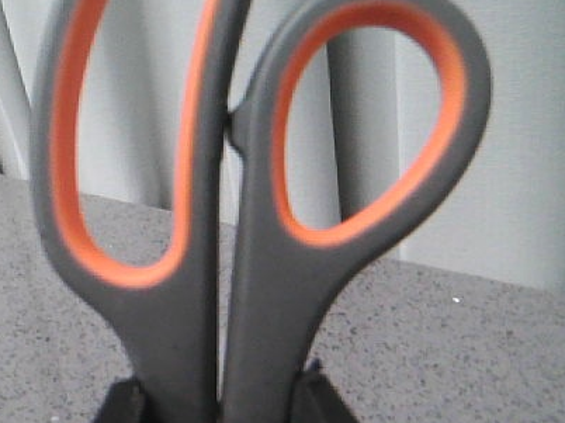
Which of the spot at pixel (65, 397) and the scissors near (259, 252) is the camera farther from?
The spot at pixel (65, 397).

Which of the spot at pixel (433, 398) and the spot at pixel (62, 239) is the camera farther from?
The spot at pixel (433, 398).

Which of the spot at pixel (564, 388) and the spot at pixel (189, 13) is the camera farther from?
The spot at pixel (189, 13).

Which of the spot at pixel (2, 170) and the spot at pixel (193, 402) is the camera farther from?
The spot at pixel (2, 170).

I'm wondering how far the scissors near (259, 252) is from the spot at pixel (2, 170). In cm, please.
55.6 centimetres.

